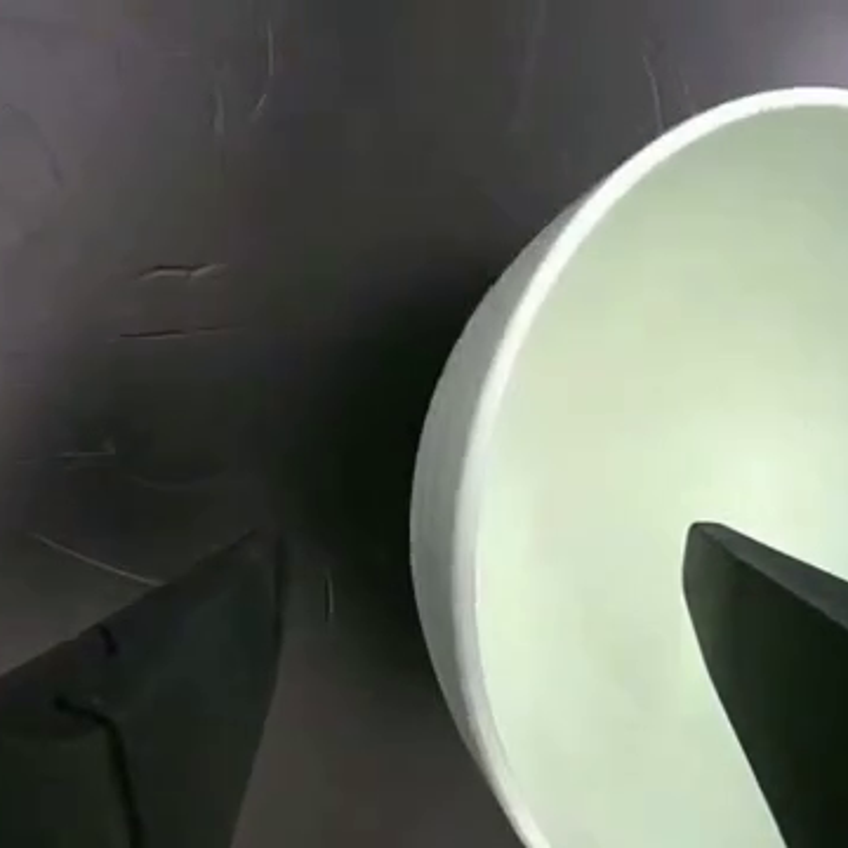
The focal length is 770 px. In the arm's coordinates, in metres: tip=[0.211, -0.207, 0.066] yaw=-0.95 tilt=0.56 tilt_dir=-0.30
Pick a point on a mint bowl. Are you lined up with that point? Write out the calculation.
Mint bowl: at (795, 403)
Going straight down, the gripper lands at: (312, 505)
Gap right in the image ≈ 0.097 m
Gap up in the image ≈ 0.024 m
Image right, in the arm's axes = (cos(yaw), sin(yaw)) = (cos(-0.95), sin(-0.95)) = (0.582, -0.813)
Image up, in the arm's axes = (-sin(yaw), cos(yaw)) = (0.813, 0.582)
Move = gap right · image right + gap up · image up = 0.097 · (0.582, -0.813) + 0.024 · (0.813, 0.582) = (0.076, -0.065) m
Target = tip + move = (0.211, -0.207) + (0.076, -0.065) = (0.287, -0.272) m
Distance to move = √(0.076² + (-0.065)²) = 0.100 m
Lined up (within 0.02 m)? 0.100 ≥ 0.02, so no
